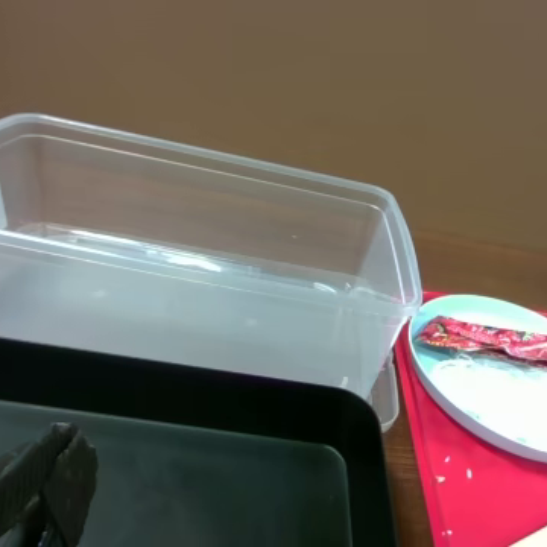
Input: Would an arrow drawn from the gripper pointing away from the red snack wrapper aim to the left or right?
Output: Left.
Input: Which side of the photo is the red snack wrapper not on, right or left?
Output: Left.
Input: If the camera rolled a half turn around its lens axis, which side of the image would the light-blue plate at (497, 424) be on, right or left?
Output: Left.
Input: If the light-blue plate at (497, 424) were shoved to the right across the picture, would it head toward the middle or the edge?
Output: The edge.
